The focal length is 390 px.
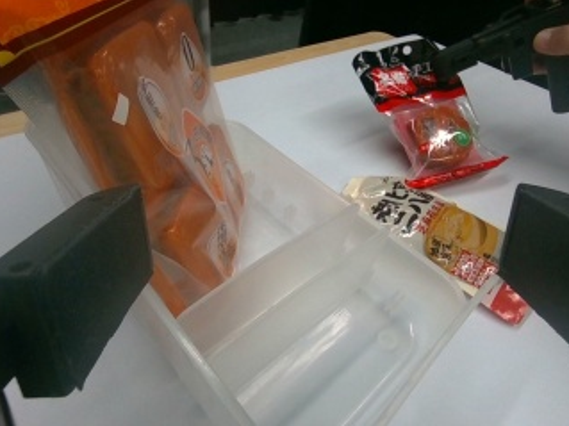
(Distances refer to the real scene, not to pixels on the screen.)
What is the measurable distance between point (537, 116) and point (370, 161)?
0.917ft

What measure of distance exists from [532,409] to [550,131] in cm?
37.6

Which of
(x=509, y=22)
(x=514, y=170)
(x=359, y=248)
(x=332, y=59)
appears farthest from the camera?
(x=332, y=59)

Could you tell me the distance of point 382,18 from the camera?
1383mm

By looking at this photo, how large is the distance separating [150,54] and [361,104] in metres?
0.333

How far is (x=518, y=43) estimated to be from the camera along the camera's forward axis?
331mm

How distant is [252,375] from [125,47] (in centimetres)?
17.3

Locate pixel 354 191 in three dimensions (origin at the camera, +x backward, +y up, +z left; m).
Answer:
(-0.329, 0.018, -0.060)

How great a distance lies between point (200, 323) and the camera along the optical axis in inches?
7.50

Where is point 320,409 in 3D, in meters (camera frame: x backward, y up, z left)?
(-0.207, -0.106, -0.019)

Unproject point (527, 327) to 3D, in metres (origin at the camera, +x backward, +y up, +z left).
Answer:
(-0.255, -0.078, -0.165)

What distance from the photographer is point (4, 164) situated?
0.331 meters

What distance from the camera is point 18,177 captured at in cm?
32.2

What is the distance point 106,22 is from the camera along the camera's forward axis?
140 mm

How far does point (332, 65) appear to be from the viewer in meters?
0.540

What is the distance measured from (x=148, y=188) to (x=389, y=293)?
16.4cm

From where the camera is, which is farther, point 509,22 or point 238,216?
point 509,22

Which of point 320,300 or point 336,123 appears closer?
point 320,300

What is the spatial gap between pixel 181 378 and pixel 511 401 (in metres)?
0.189

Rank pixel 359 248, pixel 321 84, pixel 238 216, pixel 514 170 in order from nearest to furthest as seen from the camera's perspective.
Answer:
pixel 359 248, pixel 238 216, pixel 514 170, pixel 321 84

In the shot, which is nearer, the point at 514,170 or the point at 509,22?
the point at 509,22

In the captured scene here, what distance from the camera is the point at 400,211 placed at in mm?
304

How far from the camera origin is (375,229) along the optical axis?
9.36 inches
